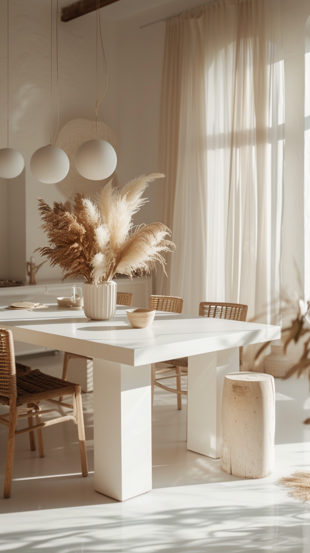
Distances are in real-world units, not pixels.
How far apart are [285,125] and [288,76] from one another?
42 centimetres

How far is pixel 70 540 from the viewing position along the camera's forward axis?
83.4 inches

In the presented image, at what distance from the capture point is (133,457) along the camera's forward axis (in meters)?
2.48

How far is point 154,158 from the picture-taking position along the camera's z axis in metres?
6.07

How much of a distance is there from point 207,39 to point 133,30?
136cm

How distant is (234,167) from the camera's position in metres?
5.02

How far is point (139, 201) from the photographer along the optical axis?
118 inches

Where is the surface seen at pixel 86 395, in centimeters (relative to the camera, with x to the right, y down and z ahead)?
(-54, 93, 415)

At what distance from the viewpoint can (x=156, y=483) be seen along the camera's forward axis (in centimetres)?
266

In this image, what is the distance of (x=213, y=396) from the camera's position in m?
2.95

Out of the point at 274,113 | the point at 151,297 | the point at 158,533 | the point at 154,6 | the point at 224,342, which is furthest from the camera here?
the point at 154,6

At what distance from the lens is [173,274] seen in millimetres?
5672

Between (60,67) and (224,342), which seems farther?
(60,67)

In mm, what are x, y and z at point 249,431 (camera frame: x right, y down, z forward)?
(473, 777, 2658)

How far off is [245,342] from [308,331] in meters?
1.92

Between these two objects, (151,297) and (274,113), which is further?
(274,113)

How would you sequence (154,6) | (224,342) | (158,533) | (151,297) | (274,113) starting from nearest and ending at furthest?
(158,533), (224,342), (151,297), (274,113), (154,6)

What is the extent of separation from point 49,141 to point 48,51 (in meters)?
0.97

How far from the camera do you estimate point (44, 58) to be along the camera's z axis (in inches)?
229

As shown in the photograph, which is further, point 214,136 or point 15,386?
point 214,136

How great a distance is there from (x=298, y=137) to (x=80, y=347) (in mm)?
3154

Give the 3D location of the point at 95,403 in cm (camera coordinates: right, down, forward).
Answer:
(-28, 61, 255)

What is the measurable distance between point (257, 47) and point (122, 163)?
7.34 ft
